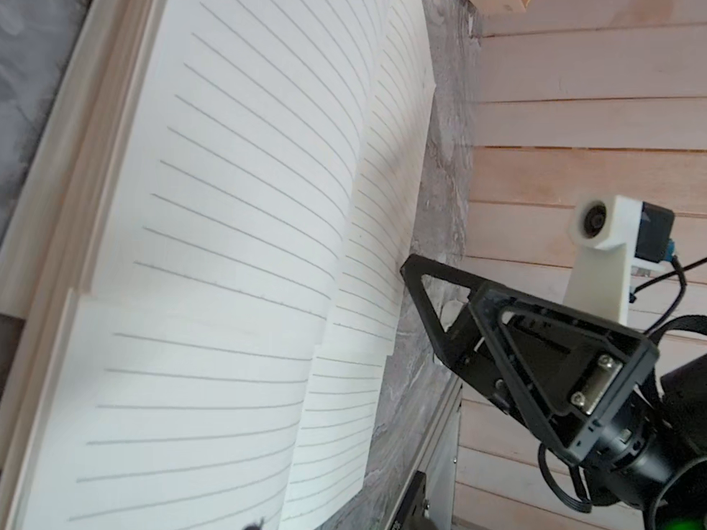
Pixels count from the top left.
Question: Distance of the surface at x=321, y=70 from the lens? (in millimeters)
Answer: 181 millimeters.

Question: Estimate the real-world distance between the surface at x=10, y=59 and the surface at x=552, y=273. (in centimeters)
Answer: I get 61.5 centimeters.

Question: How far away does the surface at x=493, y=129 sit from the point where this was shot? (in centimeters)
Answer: The surface at x=493, y=129 sits about 60.1 centimeters away.

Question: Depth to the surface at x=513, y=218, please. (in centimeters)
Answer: I'd say 62.1 centimeters.

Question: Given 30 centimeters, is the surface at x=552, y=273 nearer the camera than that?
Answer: no

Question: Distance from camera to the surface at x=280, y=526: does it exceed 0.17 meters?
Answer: yes

